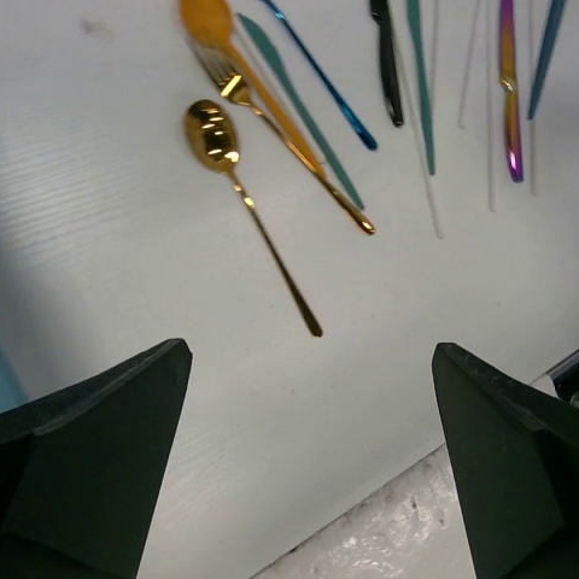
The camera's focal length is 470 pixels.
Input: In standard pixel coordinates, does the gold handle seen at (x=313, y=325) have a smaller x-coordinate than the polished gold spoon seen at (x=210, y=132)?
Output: No
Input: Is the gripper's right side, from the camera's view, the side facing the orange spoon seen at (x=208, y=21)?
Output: No
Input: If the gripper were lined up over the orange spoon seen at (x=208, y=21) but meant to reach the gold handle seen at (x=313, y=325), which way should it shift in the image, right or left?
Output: Right
